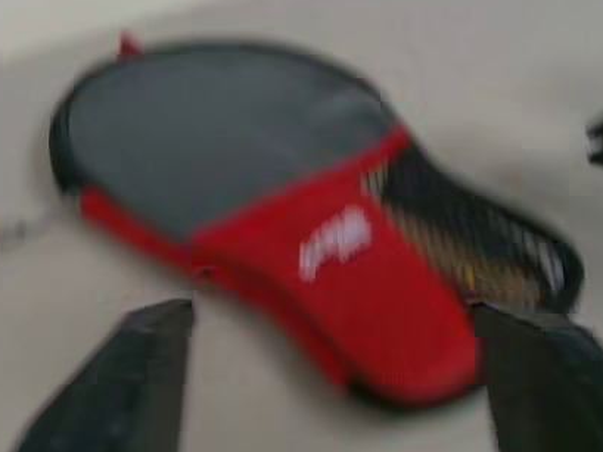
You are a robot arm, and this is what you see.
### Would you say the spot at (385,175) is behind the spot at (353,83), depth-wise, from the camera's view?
no

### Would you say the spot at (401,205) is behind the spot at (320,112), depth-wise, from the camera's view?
no

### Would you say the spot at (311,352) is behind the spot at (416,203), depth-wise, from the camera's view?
no

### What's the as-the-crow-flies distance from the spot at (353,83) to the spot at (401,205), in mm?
110 millimeters

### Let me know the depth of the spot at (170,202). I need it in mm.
257 millimeters

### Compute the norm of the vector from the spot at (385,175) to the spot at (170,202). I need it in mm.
103 millimeters

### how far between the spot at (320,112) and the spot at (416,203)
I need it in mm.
83 millimeters

